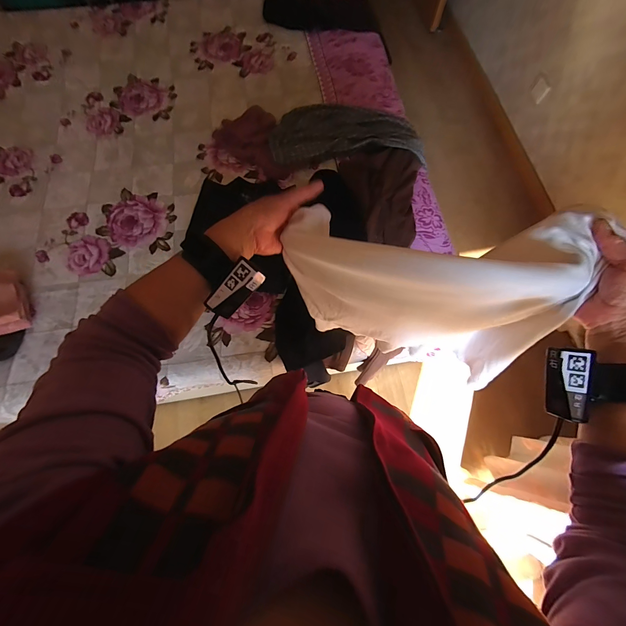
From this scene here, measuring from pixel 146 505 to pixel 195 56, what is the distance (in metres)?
1.719

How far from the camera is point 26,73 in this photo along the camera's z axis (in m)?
1.241

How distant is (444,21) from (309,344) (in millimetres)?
2545

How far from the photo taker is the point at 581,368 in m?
0.285

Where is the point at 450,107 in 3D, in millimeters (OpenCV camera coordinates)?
(797, -1189, 1761)

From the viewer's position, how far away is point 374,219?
971 millimetres

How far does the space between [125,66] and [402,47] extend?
1797 millimetres

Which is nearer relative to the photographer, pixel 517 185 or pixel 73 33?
pixel 73 33

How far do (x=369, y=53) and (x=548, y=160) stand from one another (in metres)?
1.031

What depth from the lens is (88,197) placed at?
3.406ft

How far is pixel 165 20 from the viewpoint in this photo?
139.5cm

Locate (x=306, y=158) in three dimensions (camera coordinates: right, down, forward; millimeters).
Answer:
(-22, -532, 1046)

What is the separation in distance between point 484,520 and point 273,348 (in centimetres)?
99.0

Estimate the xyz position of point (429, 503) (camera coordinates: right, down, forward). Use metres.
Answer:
(0.089, 0.145, 0.232)

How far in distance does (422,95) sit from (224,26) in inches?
45.96

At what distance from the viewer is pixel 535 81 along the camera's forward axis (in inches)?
60.30

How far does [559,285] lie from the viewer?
0.326m

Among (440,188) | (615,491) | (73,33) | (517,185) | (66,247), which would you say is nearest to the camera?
(615,491)

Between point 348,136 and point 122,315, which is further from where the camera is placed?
point 348,136

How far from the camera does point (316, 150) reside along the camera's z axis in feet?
3.413

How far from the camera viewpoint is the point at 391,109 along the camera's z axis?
117.5cm

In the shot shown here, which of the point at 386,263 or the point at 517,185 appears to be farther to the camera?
the point at 517,185

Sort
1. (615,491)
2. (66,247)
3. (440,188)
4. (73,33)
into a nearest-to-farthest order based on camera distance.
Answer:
(615,491) < (66,247) < (73,33) < (440,188)
